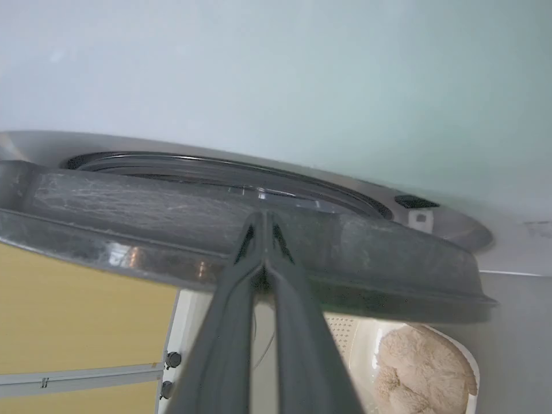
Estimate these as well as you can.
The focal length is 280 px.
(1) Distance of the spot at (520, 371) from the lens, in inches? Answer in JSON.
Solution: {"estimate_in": 19.0}
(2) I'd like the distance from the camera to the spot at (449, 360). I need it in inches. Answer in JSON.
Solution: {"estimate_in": 17.8}
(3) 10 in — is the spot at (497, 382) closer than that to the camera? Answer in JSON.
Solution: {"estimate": false}
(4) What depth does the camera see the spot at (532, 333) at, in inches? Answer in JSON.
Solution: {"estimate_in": 19.2}
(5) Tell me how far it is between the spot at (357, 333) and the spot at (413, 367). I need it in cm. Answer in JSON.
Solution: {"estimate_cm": 21.4}
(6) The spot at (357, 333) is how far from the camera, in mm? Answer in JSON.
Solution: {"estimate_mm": 685}
